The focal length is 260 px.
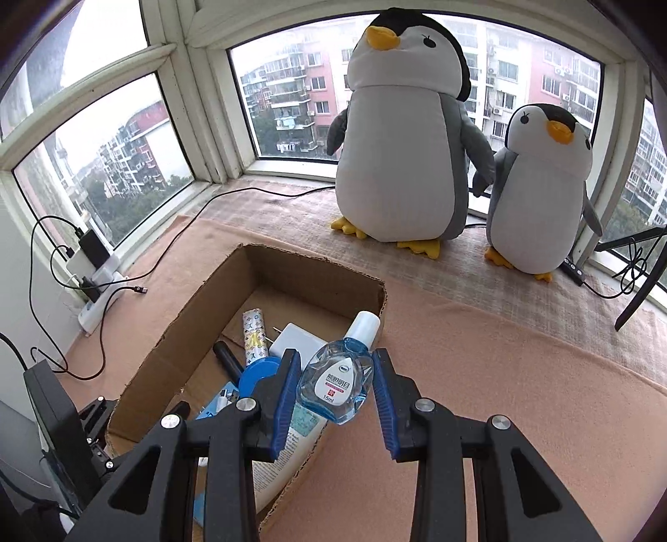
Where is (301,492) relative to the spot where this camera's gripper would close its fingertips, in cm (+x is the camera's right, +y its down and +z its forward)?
(-2.9, 13.0, 3.3)

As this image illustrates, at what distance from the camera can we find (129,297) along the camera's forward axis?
1.091 ft

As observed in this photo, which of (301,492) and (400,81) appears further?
(400,81)

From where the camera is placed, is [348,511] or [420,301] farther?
[420,301]

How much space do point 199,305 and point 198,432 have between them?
7.55 inches

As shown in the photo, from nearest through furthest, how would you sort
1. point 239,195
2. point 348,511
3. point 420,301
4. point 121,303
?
point 348,511, point 420,301, point 121,303, point 239,195

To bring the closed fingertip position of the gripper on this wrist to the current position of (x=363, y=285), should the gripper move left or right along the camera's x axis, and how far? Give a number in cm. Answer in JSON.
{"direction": "right", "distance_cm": 2.3}

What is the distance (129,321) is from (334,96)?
0.49 metres

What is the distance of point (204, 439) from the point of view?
0.06 meters

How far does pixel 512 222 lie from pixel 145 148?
654 mm

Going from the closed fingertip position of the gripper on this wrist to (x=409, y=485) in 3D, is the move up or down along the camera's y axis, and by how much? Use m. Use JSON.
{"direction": "down", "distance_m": 0.120}

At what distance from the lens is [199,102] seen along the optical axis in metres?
0.37

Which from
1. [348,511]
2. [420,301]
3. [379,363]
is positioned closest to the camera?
[379,363]

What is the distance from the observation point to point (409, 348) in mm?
234

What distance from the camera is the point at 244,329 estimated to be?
0.814 ft

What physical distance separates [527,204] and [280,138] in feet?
1.54

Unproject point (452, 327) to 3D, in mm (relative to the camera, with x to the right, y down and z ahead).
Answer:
(119, 38, 241)

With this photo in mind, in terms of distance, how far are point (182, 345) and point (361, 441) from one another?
0.19 m

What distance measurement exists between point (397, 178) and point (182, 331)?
0.896ft

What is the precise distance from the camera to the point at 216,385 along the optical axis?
0.23 m

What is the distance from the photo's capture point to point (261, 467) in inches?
5.88

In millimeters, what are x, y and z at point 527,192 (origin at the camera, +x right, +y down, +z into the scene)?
(205, -104, 204)

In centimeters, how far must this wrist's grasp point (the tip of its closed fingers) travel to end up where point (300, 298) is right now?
15.6

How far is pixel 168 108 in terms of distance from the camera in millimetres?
362

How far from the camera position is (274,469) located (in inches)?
5.88

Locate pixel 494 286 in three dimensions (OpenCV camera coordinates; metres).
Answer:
(0.190, -0.004, 0.266)

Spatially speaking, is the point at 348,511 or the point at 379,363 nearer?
the point at 379,363
